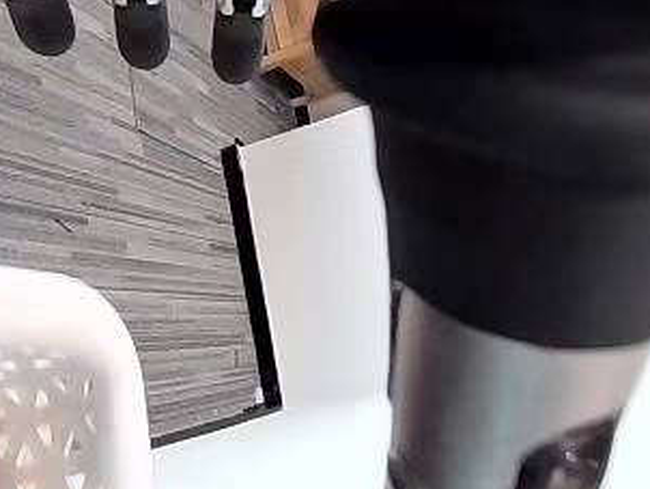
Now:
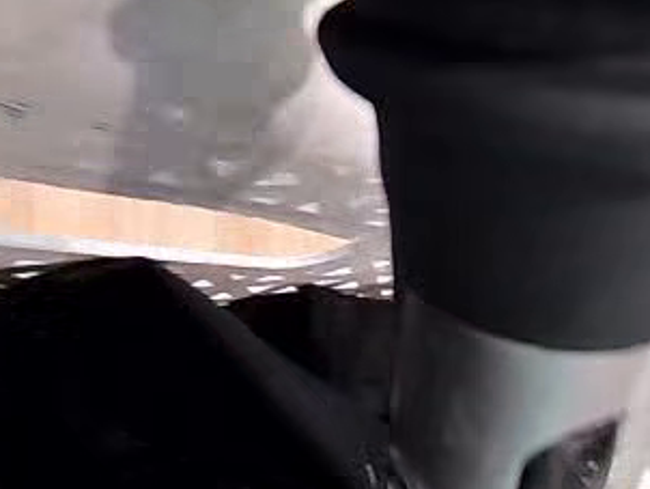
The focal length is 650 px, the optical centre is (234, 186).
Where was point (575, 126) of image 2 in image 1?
moved
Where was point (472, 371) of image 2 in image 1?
on the gripper
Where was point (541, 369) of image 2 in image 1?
moved
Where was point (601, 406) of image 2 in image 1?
on the gripper
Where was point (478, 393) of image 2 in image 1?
on the gripper
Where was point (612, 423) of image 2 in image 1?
on the gripper
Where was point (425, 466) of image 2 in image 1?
on the gripper
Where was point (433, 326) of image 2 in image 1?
on the gripper
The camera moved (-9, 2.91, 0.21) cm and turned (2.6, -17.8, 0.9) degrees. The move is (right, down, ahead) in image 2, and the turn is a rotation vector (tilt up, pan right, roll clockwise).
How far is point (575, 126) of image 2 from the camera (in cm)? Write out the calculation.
Same point in image 1: it moved, so can't triangulate
Depth: about 4.4 cm
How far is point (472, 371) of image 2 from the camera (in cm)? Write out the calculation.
Same point in image 1: it moves with the camera, so can't triangulate
Depth: about 6.3 cm
